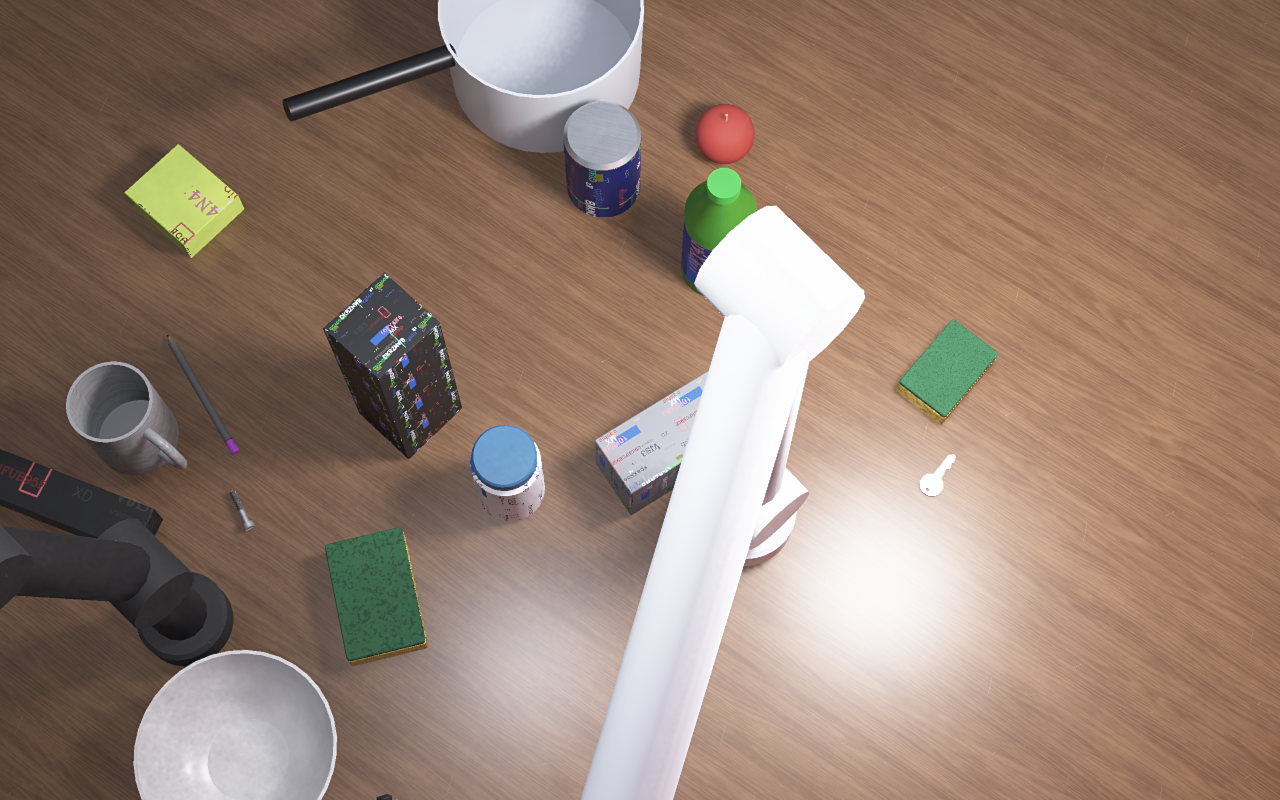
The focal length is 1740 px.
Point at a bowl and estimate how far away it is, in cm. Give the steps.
Pixel: (236, 733)
Opposite edges: (140, 725), (334, 725)
Size in pixels = 334 - 140 = 194 px
True size ≈ 16.7 cm
Depth = focal length · true size / size in pixels = 1740 · 16.7 / 194 = 149.8 cm
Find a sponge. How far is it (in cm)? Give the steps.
Pixel: (946, 371)
Opposite edges: (917, 406), (976, 336)
Size in pixels = √((976 - 917)² + (406 - 336)²) = 92 px
True size ≈ 9.2 cm
Depth = focal length · true size / size in pixels = 1740 · 9.2 / 92 = 174.0 cm
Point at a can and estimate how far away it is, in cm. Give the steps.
Pixel: (602, 159)
Opposite edges: (565, 159), (640, 159)
Size in pixels = 640 - 565 = 75 px
True size ≈ 7.1 cm
Depth = focal length · true size / size in pixels = 1740 · 7.1 / 75 = 164.7 cm
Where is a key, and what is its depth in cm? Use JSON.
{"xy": [935, 478], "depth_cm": 163.9}
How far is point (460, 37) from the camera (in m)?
1.792
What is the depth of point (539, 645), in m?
1.584
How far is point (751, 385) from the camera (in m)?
1.083
